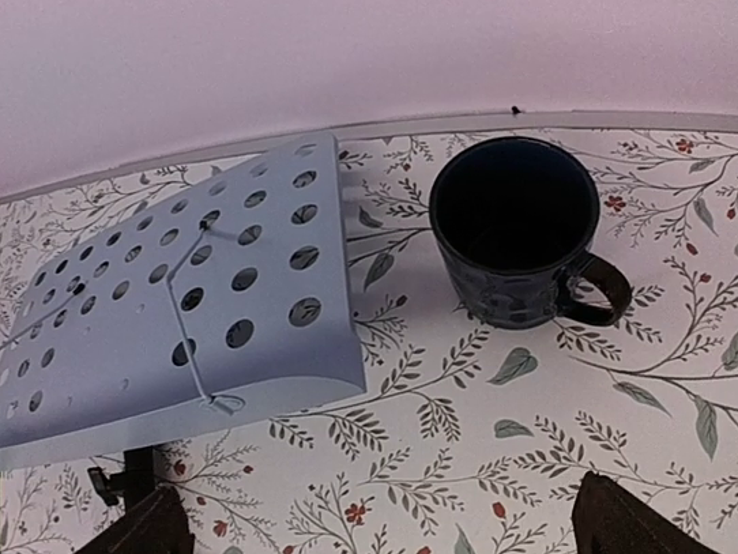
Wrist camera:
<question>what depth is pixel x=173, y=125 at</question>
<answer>It's roughly 45.4cm from the lens.</answer>
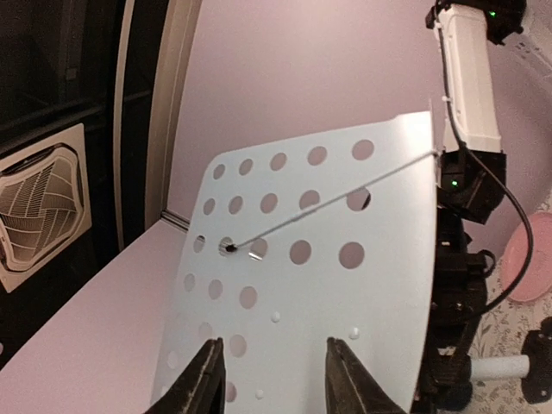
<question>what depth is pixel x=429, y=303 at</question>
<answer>It's roughly 15.1cm from the lens.</answer>
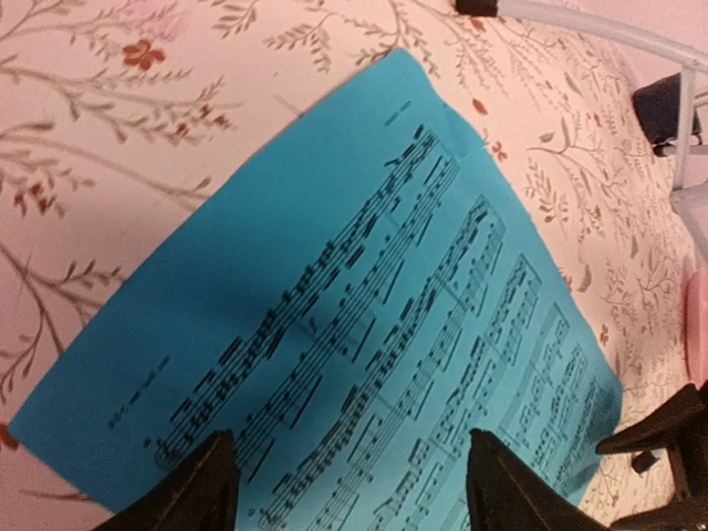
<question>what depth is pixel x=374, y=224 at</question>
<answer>It's roughly 13.8cm from the lens.</answer>
